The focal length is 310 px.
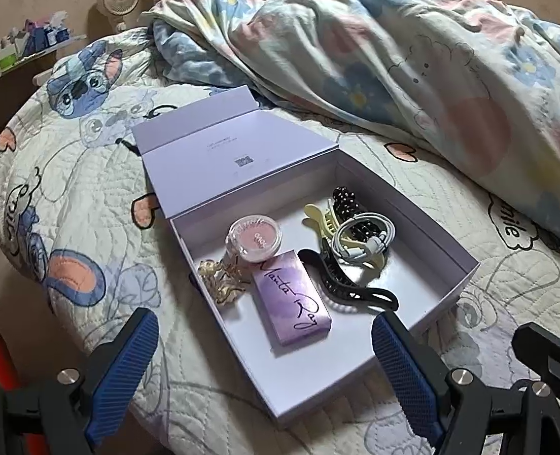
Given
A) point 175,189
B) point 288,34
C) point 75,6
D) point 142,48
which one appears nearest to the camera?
point 175,189

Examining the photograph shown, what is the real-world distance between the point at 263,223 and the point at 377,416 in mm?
220

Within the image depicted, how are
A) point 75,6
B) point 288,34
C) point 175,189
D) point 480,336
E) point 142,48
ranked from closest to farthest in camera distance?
point 480,336 → point 175,189 → point 288,34 → point 142,48 → point 75,6

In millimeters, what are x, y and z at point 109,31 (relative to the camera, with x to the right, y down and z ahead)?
(-1007, -1190, 1398)

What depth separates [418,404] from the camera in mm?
71

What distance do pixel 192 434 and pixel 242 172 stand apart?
10.75 inches

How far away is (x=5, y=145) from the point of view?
0.405 meters

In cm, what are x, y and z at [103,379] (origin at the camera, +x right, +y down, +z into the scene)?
(-4.8, 4.2, 6.8)

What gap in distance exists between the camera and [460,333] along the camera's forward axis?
0.873 feet

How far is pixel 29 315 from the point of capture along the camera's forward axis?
0.770 m

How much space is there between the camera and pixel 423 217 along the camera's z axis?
0.295 m

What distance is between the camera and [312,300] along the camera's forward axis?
277mm

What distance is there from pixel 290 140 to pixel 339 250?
0.173m

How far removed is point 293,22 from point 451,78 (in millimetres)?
323

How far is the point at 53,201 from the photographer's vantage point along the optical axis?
1.211 feet

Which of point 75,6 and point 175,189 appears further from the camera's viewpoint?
point 75,6

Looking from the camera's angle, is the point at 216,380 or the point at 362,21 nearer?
the point at 216,380

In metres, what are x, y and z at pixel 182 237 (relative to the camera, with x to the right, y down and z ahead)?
(-0.105, 0.011, 0.325)

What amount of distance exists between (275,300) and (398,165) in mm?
289

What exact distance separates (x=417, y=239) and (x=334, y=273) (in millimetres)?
102

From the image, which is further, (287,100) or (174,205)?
(287,100)

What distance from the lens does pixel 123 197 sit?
396 mm

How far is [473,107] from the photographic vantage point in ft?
1.211
